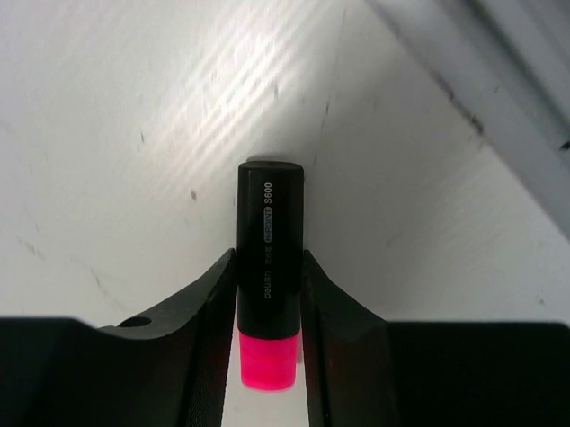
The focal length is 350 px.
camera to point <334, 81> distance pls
4.7 in
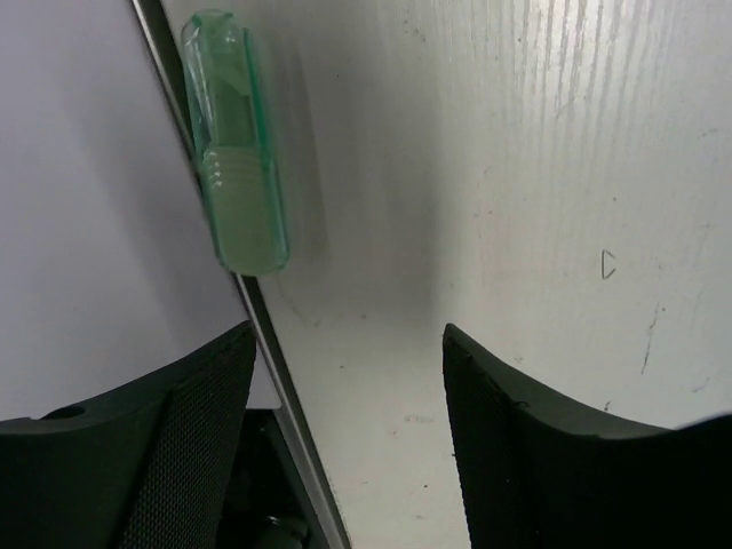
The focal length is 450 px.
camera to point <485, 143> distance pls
5.6 in
